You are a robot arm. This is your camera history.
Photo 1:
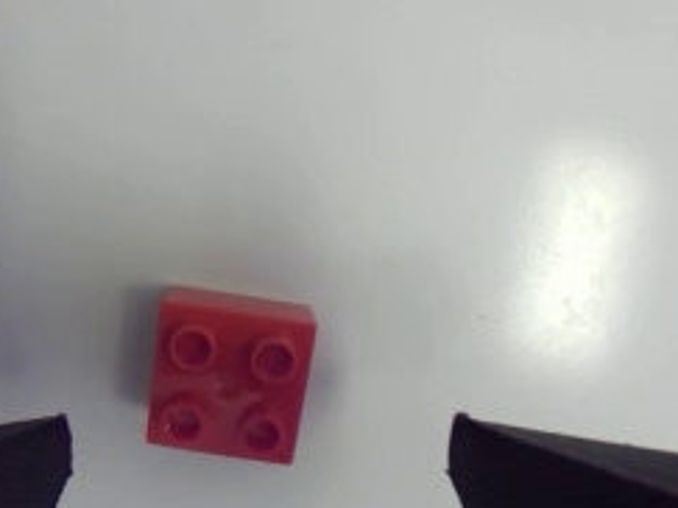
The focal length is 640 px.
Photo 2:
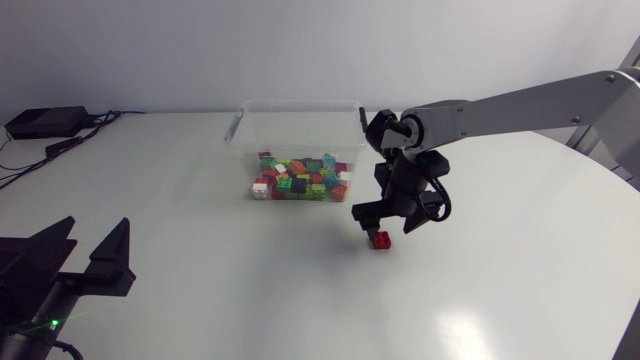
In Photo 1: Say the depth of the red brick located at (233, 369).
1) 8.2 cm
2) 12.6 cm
2) 12.6 cm
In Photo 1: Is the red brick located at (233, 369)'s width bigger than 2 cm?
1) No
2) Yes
2) Yes
